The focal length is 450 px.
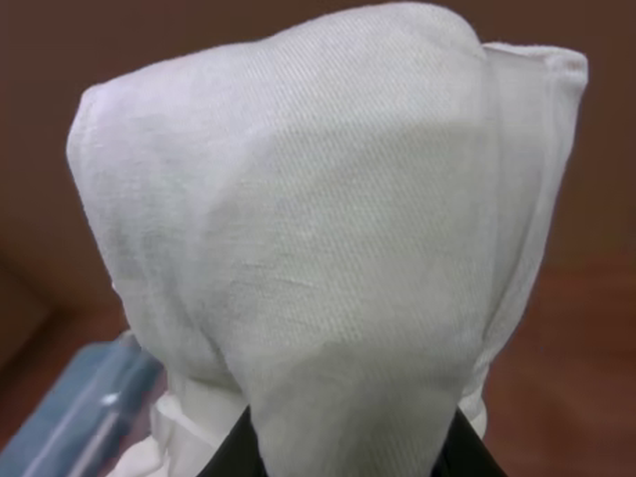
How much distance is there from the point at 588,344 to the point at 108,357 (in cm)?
66.6

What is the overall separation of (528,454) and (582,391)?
3.10 inches

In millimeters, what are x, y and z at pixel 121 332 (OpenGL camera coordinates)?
(-355, -170, -851)

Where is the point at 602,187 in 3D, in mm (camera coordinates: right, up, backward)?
(275, 49, -409)

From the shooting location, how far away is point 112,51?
480 millimetres

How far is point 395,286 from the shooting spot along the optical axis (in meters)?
0.062

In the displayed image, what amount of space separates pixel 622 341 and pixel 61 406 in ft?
2.404

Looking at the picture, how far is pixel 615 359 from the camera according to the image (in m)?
0.402

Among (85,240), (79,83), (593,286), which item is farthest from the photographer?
(85,240)

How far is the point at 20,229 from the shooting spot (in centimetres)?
83.7

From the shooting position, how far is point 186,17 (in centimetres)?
42.1

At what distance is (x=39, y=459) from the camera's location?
1.978 ft

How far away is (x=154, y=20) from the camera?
0.435 metres

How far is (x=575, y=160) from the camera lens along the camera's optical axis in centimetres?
39.8

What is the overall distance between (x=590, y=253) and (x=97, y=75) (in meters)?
0.578

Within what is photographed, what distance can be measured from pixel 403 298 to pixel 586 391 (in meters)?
0.431

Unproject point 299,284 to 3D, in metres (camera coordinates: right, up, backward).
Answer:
(-0.002, -0.007, -0.065)

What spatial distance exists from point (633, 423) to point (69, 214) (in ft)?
2.605

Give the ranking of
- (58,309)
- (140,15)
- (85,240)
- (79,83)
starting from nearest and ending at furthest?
(140,15)
(79,83)
(85,240)
(58,309)

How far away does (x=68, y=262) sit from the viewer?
876mm

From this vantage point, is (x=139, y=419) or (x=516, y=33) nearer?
(x=516, y=33)

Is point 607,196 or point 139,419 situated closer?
point 607,196

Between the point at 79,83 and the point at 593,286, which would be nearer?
the point at 593,286
